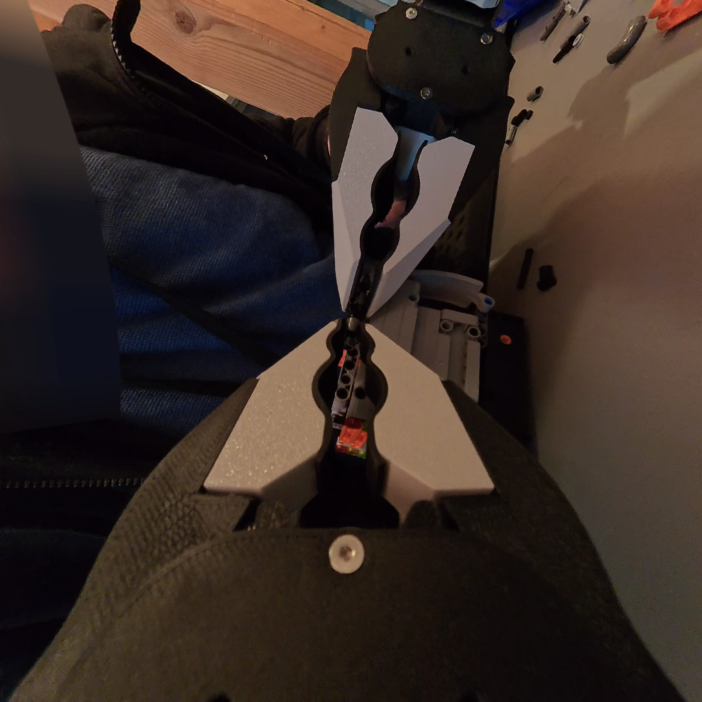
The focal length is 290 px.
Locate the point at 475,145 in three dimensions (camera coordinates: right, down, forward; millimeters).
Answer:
(63, -105, 150)

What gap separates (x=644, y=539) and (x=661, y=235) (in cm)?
12.7

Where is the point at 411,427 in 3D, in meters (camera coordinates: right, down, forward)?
(0.016, 0.020, 0.078)

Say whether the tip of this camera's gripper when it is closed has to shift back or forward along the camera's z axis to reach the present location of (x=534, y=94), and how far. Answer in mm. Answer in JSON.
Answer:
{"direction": "forward", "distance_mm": 138}

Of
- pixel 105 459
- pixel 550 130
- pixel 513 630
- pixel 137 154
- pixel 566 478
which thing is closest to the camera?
pixel 513 630

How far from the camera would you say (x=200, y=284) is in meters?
0.22

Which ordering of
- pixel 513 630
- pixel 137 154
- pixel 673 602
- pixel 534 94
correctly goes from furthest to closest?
1. pixel 534 94
2. pixel 137 154
3. pixel 673 602
4. pixel 513 630

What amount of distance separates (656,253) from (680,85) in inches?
3.69

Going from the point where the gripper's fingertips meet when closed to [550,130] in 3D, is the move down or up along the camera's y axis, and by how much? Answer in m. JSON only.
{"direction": "up", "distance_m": 0.174}

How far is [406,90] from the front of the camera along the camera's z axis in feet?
0.48

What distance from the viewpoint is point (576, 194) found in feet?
0.64

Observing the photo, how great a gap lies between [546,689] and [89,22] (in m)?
0.44

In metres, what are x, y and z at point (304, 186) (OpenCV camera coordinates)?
(-0.047, -0.165, 0.295)

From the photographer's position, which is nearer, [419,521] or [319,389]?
[419,521]

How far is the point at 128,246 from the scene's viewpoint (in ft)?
0.66

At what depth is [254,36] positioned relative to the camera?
2.166 ft

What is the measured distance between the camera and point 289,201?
0.28 m

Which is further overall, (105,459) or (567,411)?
(105,459)

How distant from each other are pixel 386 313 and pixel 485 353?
0.212 feet

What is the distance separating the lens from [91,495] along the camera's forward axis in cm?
17.6

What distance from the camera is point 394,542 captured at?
0.167ft

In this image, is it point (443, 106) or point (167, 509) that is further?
point (443, 106)

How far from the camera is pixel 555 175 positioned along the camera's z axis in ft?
0.73

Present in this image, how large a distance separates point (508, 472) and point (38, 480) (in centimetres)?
23.1

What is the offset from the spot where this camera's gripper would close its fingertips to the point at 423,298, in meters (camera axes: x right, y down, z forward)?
(0.046, -0.019, 0.035)

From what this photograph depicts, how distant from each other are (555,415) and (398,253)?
0.386 ft

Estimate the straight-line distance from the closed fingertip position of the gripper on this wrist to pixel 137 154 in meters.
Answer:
0.23
